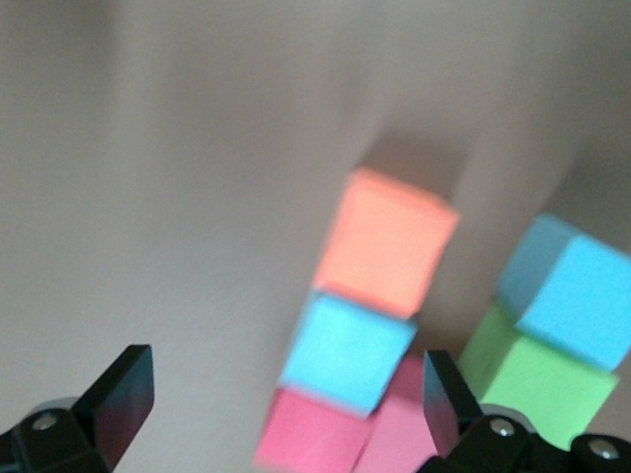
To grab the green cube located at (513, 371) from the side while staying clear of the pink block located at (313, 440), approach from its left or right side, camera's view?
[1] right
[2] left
1

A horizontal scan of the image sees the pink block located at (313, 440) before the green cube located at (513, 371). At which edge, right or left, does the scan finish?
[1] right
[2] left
1

